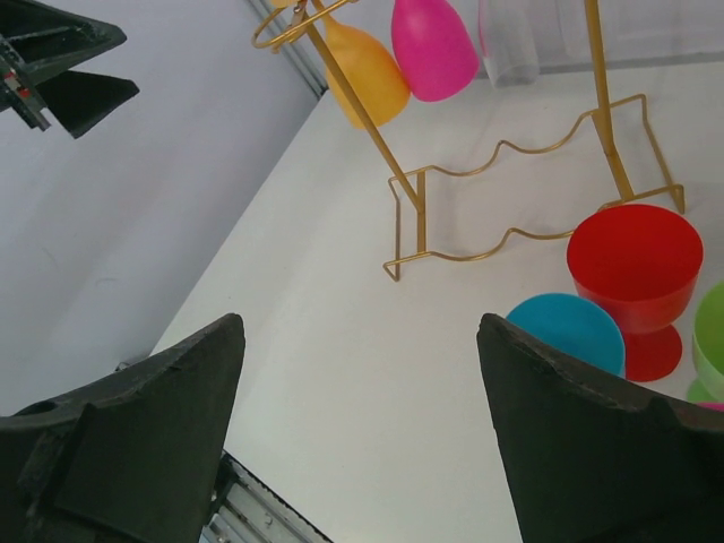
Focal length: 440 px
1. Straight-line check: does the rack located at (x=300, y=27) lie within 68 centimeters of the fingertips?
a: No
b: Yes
b
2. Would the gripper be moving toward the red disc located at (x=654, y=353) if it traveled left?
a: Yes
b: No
b
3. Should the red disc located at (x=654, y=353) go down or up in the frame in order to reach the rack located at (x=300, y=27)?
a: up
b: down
a
